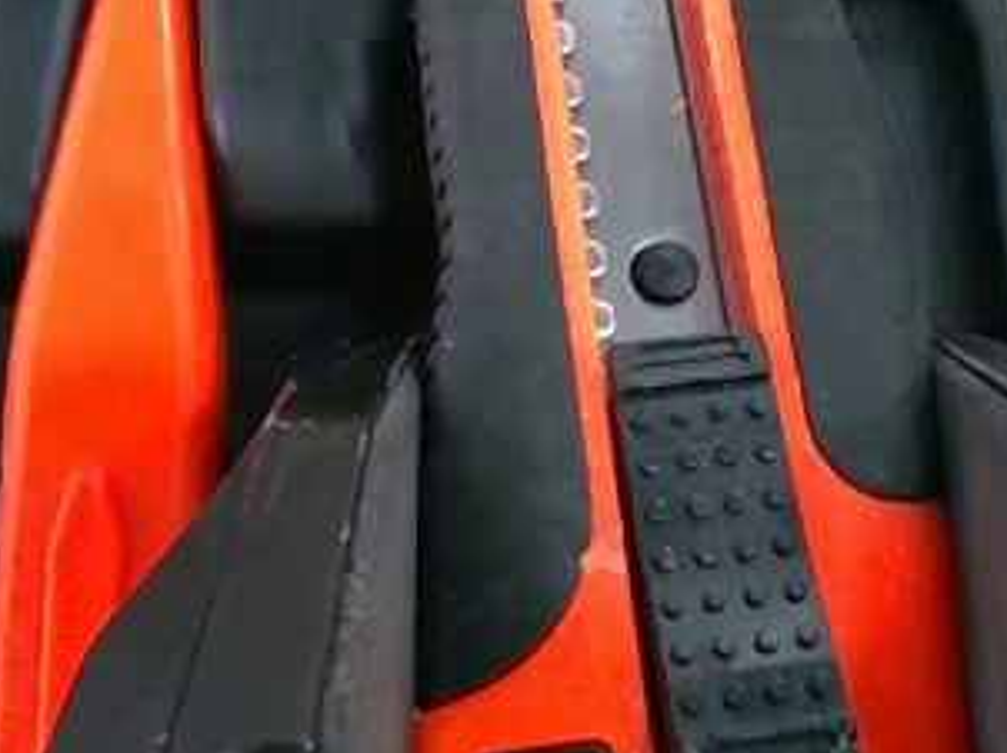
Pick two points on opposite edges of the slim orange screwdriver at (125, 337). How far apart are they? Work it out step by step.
True size ≈ 1.7 cm
Edge pixels: (13, 328), (223, 345)
Size in the image = √((223 - 13)² + (345 - 328)²) = 211 px
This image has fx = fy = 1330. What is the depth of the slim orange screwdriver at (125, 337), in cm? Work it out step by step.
Depth = focal length × true size / size in the image = 1330 × 1.7 / 211 = 10.7 cm
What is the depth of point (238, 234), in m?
0.115
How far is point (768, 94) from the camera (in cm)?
10.8
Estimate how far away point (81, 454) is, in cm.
10.0
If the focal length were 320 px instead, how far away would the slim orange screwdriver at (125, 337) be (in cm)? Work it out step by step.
Depth = focal length × true size / size in the image = 320 × 1.7 / 211 = 2.6 cm
